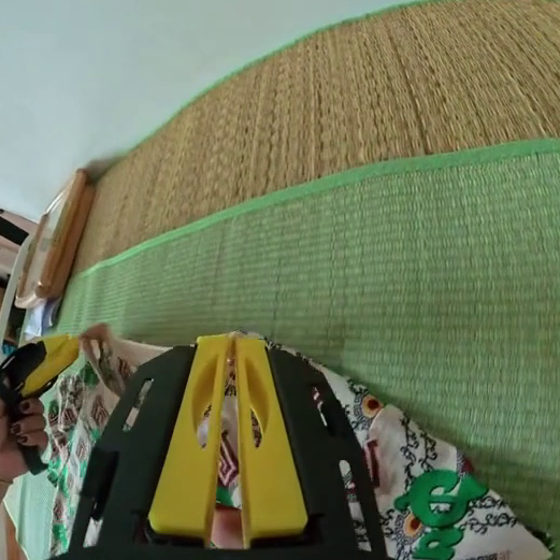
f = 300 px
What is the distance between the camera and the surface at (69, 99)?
49.9 cm.

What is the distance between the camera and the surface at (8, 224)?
94.7 cm.

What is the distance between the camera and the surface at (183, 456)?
6.2 cm.

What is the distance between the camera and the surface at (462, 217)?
19.2 cm.

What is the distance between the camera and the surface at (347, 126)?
27.8 cm.

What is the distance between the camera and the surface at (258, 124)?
36.2 cm.

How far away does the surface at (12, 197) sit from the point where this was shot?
81.9 cm.

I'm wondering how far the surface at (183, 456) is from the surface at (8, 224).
144.5 cm.

